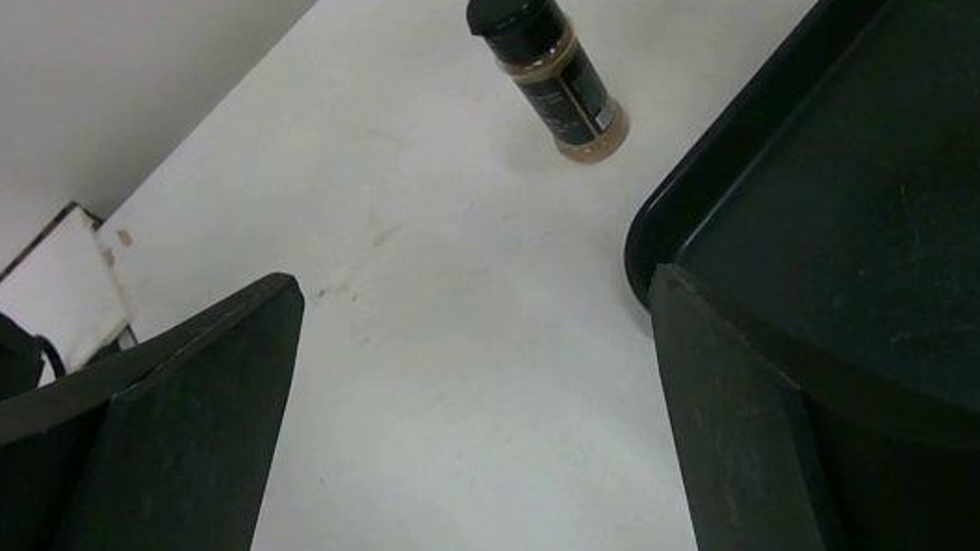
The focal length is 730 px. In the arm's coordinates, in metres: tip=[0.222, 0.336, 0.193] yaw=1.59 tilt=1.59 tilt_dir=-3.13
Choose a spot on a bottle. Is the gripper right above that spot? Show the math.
Bottle: at (515, 12)
Where the gripper would land: (712, 518)
Gap right in the picture ≈ -0.019 m
Gap up in the picture ≈ 0.182 m
Picture right, in the arm's axes = (cos(yaw), sin(yaw)) = (cos(1.59), sin(1.59)) = (-0.019, 1.000)
Picture up, in the arm's axes = (-sin(yaw), cos(yaw)) = (-1.000, -0.019)
Move = gap right × picture right + gap up × picture up = -0.019 × (-0.019, 1.000) + 0.182 × (-1.000, -0.019) = (-0.182, -0.022) m
Target = tip + move = (0.222, 0.336) + (-0.182, -0.022) = (0.040, 0.314) m
Length of the move = √((-0.182)² + (-0.022)²) = 0.183 m
Lined up (within 0.02 m)? 0.183 ≥ 0.02, so no
